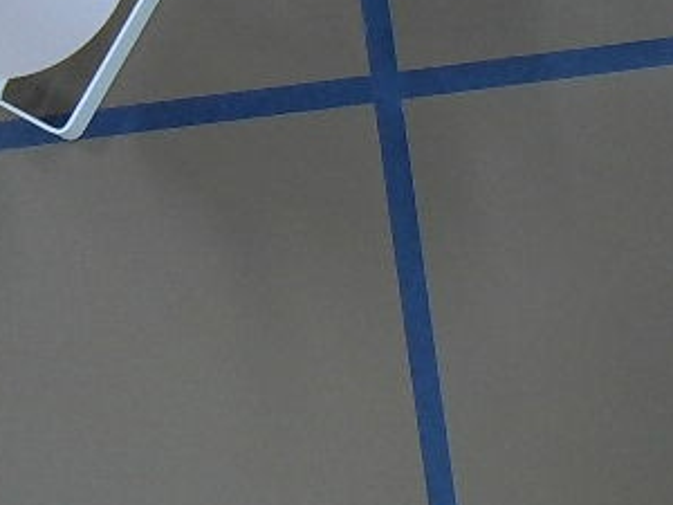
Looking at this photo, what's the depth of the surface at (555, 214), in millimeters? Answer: around 370 millimeters
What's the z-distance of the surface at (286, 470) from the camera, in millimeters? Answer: around 370 millimeters
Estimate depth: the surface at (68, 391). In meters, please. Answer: around 0.376 meters
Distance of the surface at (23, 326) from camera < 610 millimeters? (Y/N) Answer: Y
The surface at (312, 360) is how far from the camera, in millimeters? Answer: around 372 millimeters
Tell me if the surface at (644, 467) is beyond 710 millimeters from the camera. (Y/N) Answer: N
